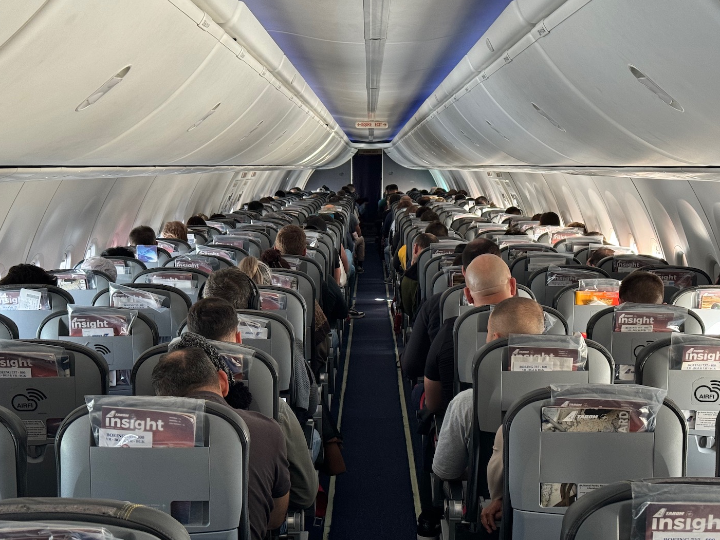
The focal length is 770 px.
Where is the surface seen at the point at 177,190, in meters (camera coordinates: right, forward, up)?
(-4.07, 17.16, 1.76)

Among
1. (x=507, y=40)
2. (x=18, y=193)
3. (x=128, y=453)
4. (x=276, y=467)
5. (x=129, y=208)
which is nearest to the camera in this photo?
(x=128, y=453)

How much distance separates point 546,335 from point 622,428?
3.02 ft

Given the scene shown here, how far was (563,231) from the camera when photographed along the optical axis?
39.8 ft

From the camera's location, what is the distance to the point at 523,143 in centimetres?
1097

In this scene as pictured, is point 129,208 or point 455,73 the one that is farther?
point 129,208

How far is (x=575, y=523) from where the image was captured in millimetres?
2048

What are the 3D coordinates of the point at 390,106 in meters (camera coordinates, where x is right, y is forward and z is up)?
(0.65, 16.62, 3.52)

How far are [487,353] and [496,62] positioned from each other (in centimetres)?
480

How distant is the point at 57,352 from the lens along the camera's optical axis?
12.1 feet

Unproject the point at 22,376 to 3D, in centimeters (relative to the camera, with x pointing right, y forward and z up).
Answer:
(-162, 370, -51)

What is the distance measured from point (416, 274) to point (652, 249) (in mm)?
5236

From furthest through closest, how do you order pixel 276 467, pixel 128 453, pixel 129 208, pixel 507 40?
pixel 129 208, pixel 507 40, pixel 276 467, pixel 128 453

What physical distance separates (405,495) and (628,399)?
3.55 metres

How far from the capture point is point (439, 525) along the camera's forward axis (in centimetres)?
522

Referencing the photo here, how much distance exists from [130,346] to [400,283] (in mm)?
5511

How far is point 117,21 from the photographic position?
4049 millimetres

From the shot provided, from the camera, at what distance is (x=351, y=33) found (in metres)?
7.75

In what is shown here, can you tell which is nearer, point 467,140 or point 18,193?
point 18,193

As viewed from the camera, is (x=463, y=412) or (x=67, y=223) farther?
(x=67, y=223)

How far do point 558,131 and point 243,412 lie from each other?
21.5 ft

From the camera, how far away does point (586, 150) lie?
346 inches

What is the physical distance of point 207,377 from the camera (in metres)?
3.17
